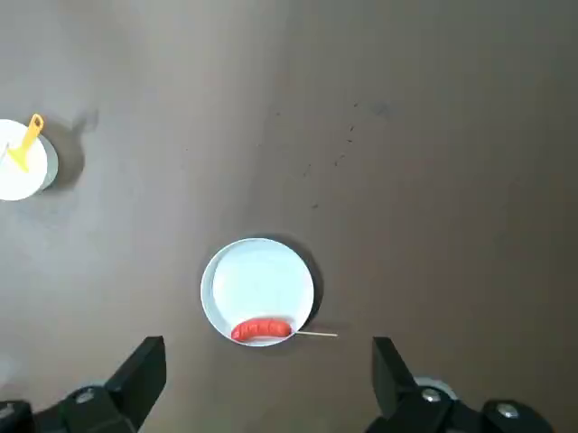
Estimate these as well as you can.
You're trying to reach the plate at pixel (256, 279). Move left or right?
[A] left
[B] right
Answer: A
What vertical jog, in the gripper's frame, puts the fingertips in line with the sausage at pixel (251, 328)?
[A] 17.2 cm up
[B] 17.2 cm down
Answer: B
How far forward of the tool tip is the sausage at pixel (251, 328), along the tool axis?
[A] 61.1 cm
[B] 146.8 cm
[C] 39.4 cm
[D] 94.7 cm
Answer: C
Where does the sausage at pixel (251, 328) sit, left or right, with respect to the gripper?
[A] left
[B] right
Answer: A
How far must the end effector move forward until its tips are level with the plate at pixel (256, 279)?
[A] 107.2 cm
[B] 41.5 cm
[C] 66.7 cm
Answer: B
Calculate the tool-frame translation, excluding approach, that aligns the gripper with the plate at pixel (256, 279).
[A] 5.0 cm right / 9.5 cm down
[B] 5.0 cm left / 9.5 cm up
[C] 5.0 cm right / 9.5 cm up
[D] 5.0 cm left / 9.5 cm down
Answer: D
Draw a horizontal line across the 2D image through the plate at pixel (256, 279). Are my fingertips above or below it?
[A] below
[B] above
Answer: A
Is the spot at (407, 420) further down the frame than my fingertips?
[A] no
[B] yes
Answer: B
